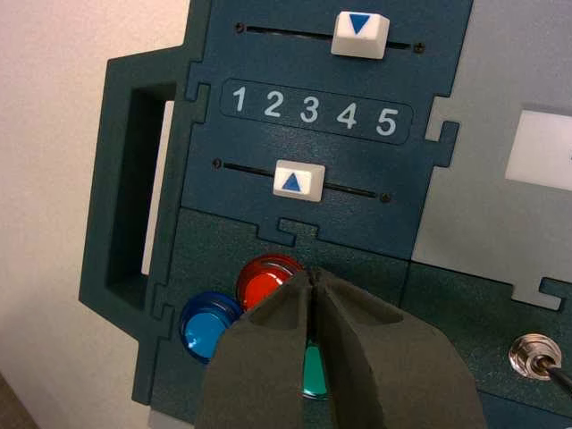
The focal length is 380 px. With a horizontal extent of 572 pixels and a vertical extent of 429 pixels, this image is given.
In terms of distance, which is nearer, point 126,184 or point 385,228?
point 385,228

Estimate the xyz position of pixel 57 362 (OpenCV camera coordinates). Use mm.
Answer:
(-184, 119, 305)

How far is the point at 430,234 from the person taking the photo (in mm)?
144

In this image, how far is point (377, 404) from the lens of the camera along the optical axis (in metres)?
0.070

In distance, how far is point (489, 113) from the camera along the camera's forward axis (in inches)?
5.32

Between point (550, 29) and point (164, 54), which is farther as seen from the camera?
point (164, 54)

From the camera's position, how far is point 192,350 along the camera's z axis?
164 mm

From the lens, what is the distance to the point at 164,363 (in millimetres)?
177

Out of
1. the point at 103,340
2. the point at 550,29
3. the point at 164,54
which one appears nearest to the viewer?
the point at 550,29

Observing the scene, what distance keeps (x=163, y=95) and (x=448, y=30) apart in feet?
0.407

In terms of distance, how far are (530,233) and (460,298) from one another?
0.034 m

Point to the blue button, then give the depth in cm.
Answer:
(208, 326), 16.0 cm

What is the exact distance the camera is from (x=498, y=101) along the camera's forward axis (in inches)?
5.28

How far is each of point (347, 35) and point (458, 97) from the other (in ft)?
0.152

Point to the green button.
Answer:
(315, 376)

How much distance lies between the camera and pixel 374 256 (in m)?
0.149

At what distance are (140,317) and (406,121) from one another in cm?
14.5

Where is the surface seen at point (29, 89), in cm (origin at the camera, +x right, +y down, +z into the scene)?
(-19.6, -9.5, 28.8)

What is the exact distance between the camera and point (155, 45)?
25.8 centimetres
